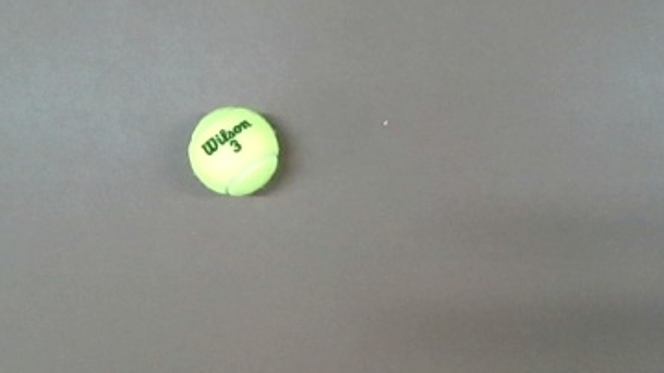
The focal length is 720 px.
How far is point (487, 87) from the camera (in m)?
0.582
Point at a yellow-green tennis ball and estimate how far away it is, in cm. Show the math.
Location: (235, 144)
Edges: (189, 151), (277, 151)
Size in pixels = 277 − 189 = 88 px
Physical size ≈ 6.6 cm
Distance = focal length × physical size ÷ size in pixels = 720 × 6.6 ÷ 88 = 54.0 cm
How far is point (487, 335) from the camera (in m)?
0.603
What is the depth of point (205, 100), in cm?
58.5
